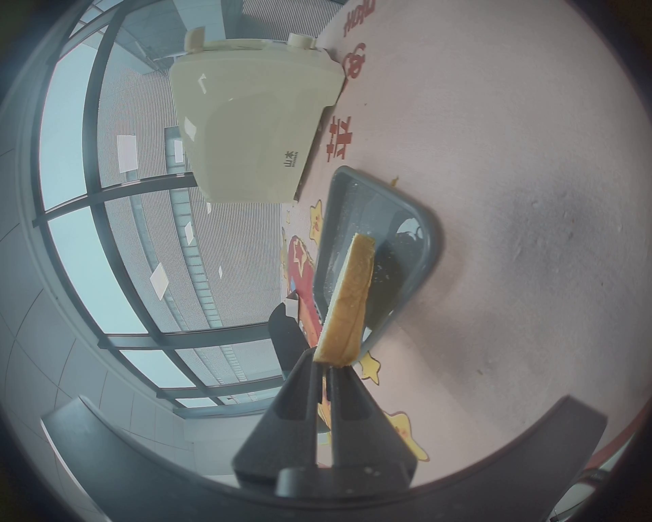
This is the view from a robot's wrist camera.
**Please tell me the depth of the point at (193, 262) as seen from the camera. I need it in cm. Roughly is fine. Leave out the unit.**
110

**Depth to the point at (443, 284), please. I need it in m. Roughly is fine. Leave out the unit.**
0.07

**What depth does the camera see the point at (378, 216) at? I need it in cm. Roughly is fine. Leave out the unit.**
11

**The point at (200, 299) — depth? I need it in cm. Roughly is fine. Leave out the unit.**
128

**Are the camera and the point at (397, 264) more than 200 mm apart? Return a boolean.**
False

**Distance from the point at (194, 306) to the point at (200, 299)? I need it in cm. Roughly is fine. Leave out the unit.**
11

